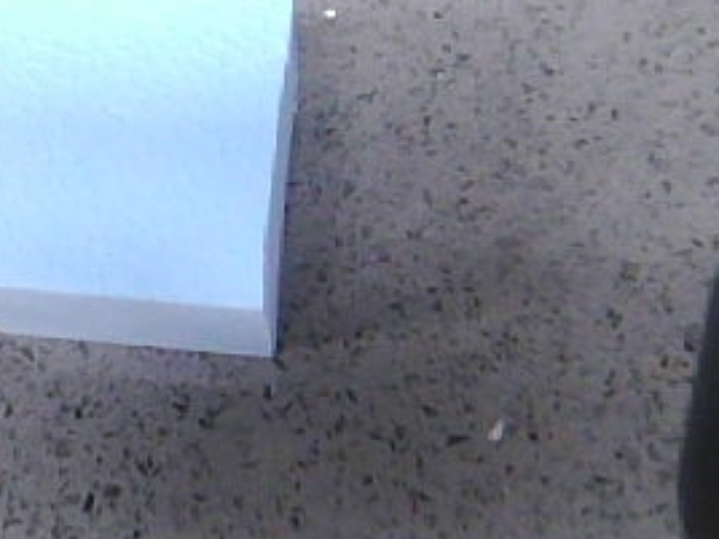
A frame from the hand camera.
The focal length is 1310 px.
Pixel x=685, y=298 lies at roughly 0.29 metres from the camera.
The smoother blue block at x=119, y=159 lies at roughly 0.23 metres from the camera.
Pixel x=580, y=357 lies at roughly 0.29 metres from the camera.
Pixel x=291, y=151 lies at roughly 0.30 metres from the camera.
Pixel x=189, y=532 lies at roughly 0.28 metres from the camera.
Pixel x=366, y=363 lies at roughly 0.29 metres from the camera.
